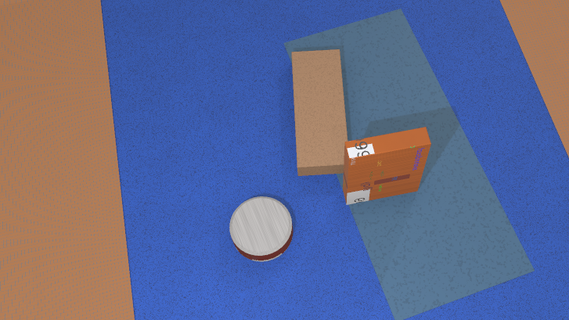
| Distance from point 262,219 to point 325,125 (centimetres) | 17.0 |
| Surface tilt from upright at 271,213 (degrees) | 90 |
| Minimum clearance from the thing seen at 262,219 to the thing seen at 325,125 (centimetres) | 5.6 |
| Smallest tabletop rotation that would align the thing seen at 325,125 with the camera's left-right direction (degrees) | 88 |
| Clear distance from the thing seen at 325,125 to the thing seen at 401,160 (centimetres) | 2.4 |
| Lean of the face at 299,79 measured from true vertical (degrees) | 90 |
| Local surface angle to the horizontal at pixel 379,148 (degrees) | 1 |
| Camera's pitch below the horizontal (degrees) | 64 |
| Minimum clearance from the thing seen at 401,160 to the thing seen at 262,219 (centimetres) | 8.2 |
